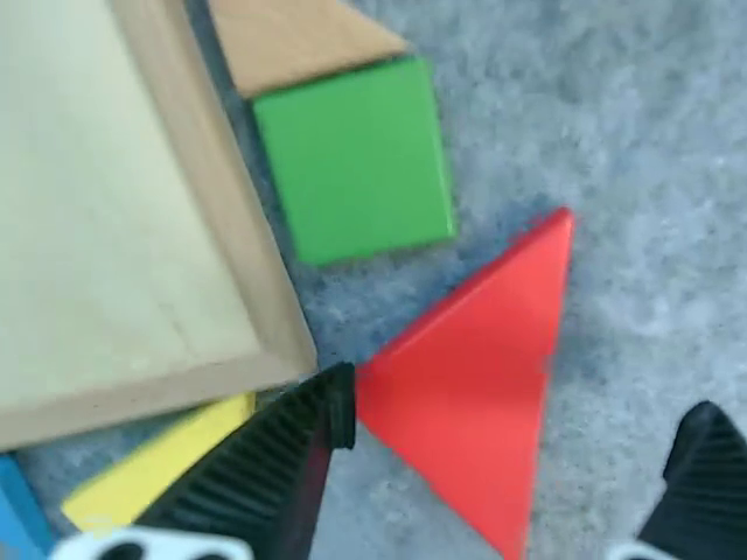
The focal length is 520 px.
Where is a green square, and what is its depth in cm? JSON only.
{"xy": [351, 139], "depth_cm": 10.5}
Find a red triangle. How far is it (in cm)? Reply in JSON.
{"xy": [452, 393], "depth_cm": 11.7}
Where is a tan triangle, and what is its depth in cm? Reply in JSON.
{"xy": [281, 43], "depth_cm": 10.0}
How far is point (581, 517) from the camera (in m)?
0.143
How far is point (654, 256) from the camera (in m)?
0.118
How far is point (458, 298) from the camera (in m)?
0.112
